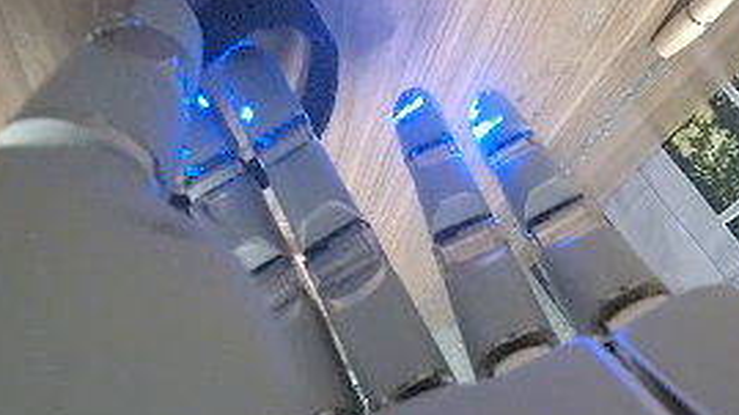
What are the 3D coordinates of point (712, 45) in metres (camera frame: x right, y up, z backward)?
(0.261, 0.113, -0.455)

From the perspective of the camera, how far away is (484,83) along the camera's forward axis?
0.896 feet

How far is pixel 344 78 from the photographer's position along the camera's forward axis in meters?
0.20

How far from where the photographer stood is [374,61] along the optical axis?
0.678 feet

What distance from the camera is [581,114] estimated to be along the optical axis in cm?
40.3

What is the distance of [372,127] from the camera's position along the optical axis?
246 millimetres

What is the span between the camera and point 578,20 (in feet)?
0.90

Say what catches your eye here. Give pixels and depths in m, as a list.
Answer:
- dark curled velcro strap (276, 15): 0.143 m

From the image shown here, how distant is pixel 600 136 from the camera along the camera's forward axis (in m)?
0.49

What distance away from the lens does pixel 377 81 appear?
0.22 m

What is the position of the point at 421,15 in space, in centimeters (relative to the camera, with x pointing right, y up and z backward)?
(1.8, 5.7, -20.0)
